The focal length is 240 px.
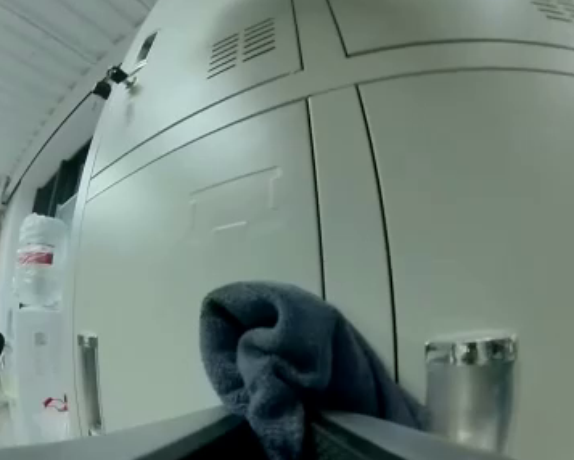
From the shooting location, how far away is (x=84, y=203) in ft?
0.790

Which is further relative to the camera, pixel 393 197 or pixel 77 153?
pixel 77 153

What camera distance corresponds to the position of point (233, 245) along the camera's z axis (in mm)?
140

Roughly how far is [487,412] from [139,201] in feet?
0.878

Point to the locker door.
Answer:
[533,208]

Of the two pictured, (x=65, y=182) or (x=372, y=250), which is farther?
(x=65, y=182)

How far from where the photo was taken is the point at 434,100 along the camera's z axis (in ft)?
0.404

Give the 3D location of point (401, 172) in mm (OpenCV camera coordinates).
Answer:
(57, -30, 118)

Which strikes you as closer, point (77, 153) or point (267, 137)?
point (267, 137)

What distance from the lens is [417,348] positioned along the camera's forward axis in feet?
0.297

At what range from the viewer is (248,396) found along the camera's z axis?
81 mm

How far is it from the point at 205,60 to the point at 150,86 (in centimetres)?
8.5

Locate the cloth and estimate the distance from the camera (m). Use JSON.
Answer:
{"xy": [269, 345], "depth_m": 0.088}

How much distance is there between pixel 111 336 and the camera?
0.163 meters

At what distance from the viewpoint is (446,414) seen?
7.6 cm

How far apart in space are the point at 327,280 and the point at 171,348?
11.1 cm

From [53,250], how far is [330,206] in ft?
4.764

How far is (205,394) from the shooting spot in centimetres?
11.8

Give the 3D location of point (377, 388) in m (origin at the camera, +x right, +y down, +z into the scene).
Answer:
(0.044, 0.073, 0.096)
